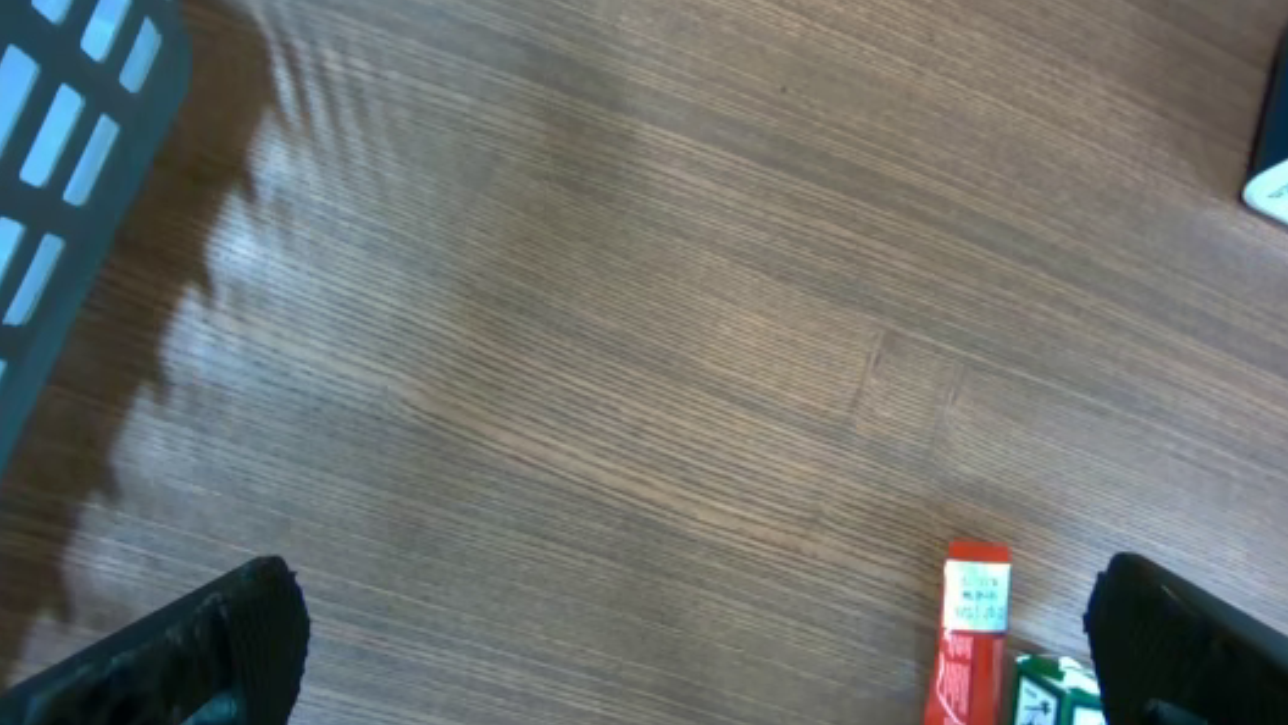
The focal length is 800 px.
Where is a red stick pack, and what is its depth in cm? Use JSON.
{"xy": [974, 613], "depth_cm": 30.3}
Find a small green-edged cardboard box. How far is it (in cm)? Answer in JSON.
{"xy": [1059, 723], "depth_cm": 27.4}
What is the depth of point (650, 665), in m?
0.285
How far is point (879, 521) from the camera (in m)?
0.307
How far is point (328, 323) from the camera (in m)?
0.281
